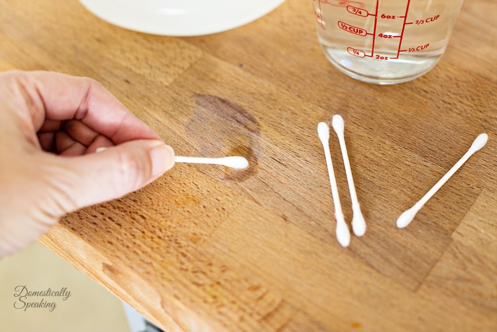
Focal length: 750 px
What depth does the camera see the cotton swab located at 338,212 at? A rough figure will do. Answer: The camera is 0.39 m from the cotton swab located at 338,212.
